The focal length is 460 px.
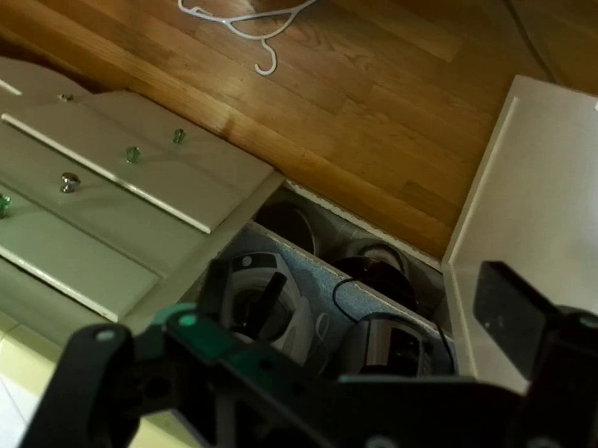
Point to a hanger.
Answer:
[265,37]

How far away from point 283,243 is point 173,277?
0.351 meters

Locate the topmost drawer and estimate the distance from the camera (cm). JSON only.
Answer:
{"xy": [50, 246], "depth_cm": 59.5}

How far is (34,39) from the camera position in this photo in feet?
4.245

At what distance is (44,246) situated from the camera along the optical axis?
589mm

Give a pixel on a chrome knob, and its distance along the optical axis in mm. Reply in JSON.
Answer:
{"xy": [70, 183], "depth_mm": 718}

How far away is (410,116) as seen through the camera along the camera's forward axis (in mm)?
1156

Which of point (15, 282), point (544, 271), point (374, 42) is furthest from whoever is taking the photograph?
point (374, 42)

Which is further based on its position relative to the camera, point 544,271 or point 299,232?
point 299,232

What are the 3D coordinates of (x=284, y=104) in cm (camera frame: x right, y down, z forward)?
(-3.9, -31.6, 120.8)

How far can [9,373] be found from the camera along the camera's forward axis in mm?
471

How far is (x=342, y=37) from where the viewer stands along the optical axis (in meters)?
1.121

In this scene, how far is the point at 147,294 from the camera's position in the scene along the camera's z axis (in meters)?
0.615

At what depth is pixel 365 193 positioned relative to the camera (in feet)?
4.099

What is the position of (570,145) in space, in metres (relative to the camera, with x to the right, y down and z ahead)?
(0.375, -0.109, 0.667)

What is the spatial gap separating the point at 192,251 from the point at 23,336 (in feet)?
1.043

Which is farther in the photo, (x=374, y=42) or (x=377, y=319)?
(x=374, y=42)

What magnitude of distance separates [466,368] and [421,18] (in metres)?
0.765

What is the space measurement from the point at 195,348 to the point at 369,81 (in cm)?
112.7

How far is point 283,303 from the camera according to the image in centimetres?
94.2
